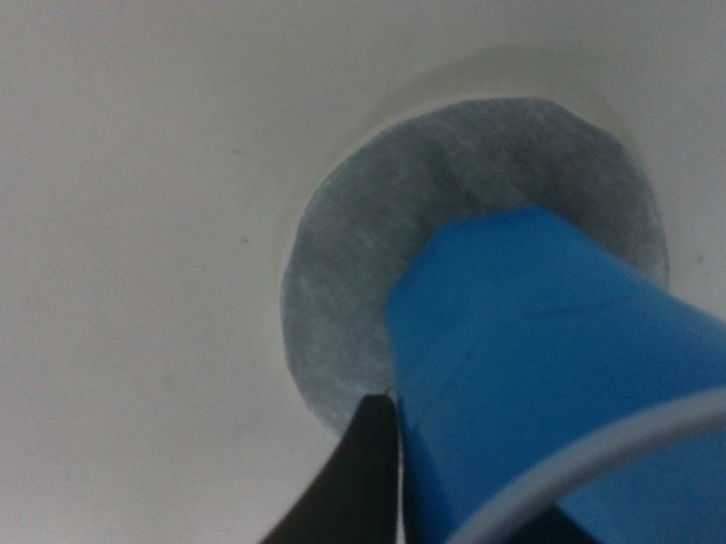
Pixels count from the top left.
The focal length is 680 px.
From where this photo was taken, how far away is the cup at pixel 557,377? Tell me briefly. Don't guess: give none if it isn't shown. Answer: Depth: 149 millimetres.
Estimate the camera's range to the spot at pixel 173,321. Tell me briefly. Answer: The depth is 157 millimetres.
